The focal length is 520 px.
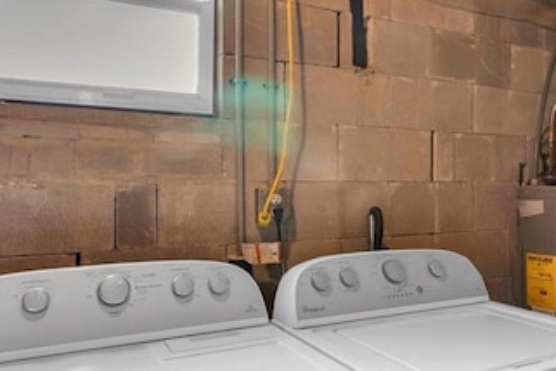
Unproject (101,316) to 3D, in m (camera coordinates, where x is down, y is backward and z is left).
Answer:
(0.29, -1.21, 0.38)

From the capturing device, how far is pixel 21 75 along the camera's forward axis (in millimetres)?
1449

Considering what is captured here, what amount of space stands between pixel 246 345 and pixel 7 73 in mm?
933

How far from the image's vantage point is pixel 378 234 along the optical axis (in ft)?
5.48

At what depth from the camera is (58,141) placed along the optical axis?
143cm

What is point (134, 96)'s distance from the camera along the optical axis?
1.53 metres

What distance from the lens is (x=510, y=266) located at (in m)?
1.96

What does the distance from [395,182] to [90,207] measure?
3.16 ft

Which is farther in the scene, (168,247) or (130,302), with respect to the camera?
(168,247)

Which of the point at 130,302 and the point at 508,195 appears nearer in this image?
the point at 130,302

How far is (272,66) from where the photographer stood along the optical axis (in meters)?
1.63

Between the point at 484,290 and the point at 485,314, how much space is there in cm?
19

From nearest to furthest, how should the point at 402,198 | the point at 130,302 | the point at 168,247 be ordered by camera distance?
1. the point at 130,302
2. the point at 168,247
3. the point at 402,198

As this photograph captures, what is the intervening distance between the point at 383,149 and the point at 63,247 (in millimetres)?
1020

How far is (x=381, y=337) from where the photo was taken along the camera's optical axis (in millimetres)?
1200

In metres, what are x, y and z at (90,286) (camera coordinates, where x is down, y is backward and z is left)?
(0.23, -1.23, 0.41)

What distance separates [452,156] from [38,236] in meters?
1.36

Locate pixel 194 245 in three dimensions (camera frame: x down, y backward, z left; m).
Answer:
(0.17, -1.54, 0.23)

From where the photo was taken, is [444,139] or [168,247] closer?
[168,247]

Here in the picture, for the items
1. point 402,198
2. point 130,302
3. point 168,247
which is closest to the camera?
point 130,302

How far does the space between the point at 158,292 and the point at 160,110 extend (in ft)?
1.78

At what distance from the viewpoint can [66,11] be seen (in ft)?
4.94

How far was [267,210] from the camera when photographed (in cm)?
160
